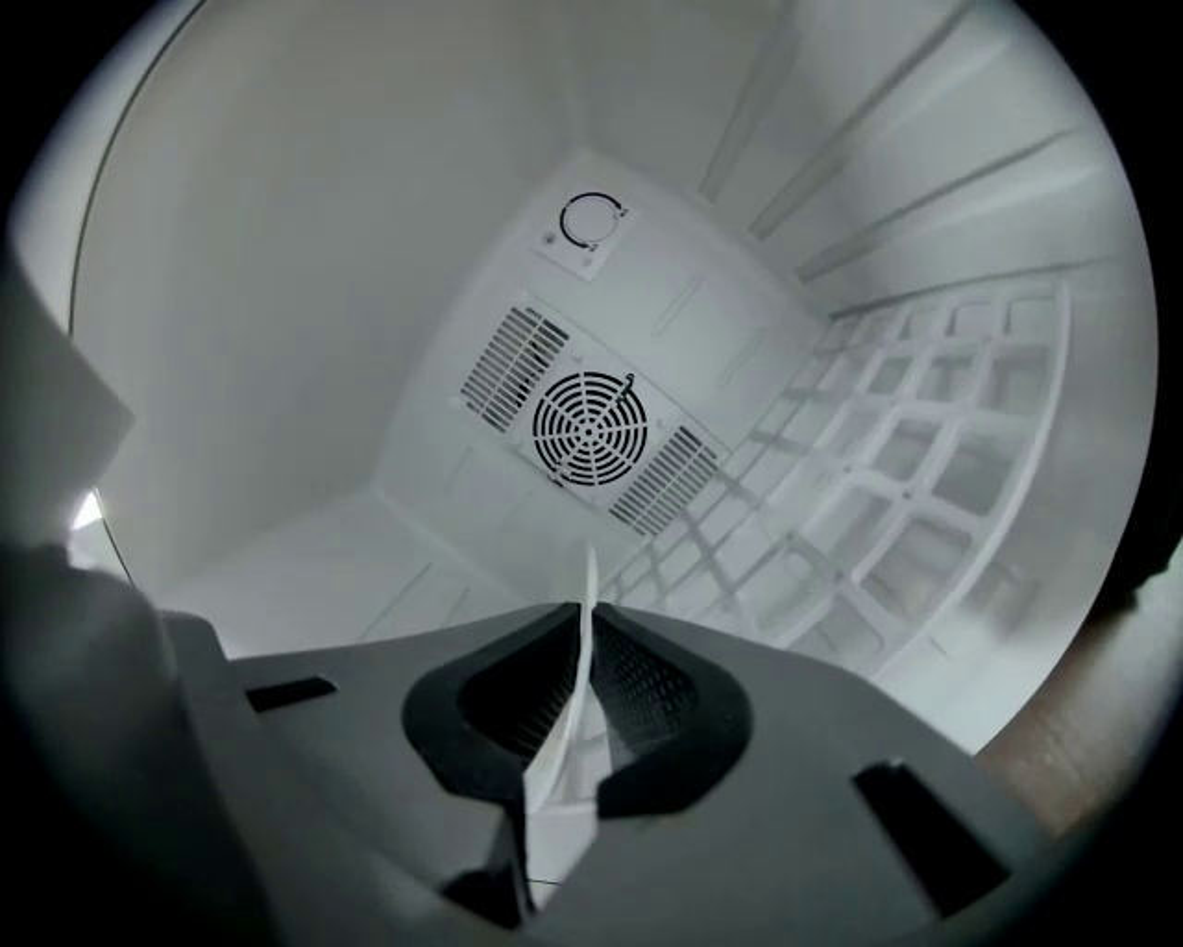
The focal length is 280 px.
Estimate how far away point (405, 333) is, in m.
0.163
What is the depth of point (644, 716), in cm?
7.1
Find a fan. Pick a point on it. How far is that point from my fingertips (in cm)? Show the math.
Where the fingertips would meet: at (574, 602), depth ≈ 10.7 cm
Fan: at (588, 418), depth ≈ 19.9 cm
Forward = object depth - fingertip depth = 19.9 - 10.7 = 9.2 cm
Right of the fingertips ≈ 0.5 cm
Down from the fingertips ≈ -9.1 cm
Total distance = √(forward² + right² + down²) = √(9.2² + 0.5² + (-9.1)²) = 12.9 cm
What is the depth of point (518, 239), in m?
0.165
